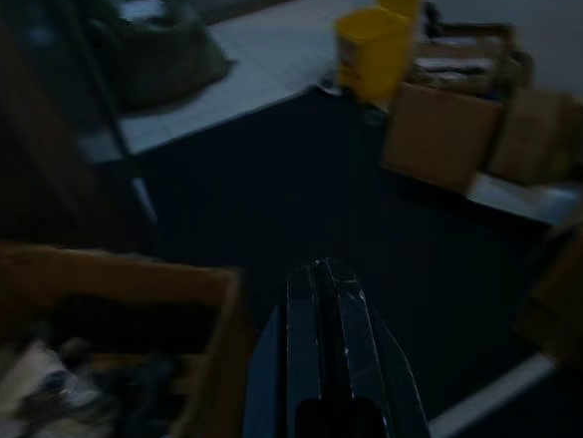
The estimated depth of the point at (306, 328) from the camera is 7.7 cm.
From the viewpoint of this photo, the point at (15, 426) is 37.3 cm away.
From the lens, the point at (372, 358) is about 6.9 cm away.
